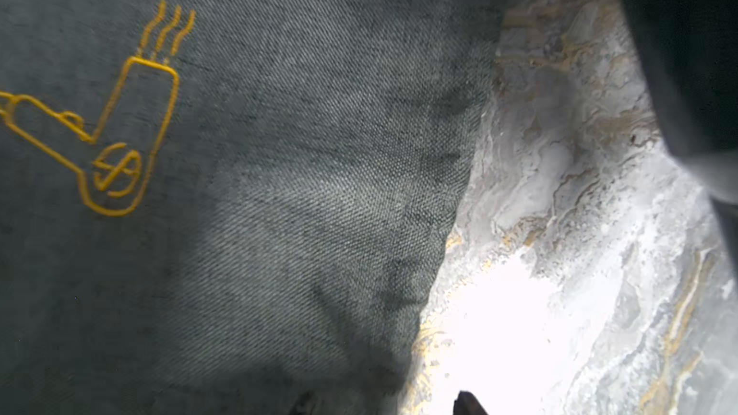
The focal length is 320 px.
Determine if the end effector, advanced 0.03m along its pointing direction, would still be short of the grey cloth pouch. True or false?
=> True
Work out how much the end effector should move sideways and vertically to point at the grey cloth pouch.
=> 0.064m left, 0.059m up
